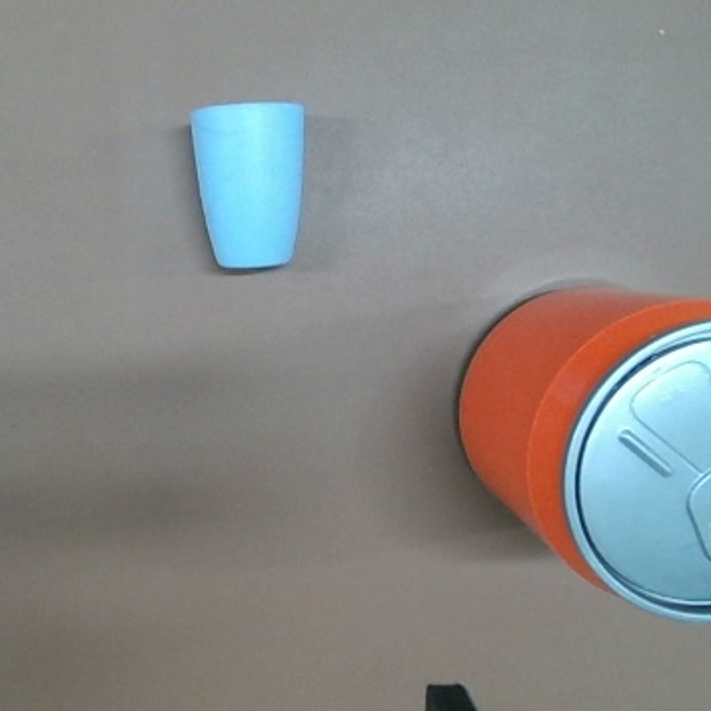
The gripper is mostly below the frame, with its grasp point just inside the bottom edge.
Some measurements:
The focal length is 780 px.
to get to the can, which way does the gripper go and how far on each axis
Report lengths in millimetres. Answer: 225 millimeters to the right, 13 millimeters up, 232 millimeters forward
Tell me whether the cup sits left of the fingers. Answer: no
Along the direction of approach, how far does the cup lie ahead of the tips (millimetres)? Answer: 365 millimeters
In the picture from the camera on the wrist, what's the up/down difference between the cup and the gripper's direction line (millimetres)? Answer: 171 millimeters up
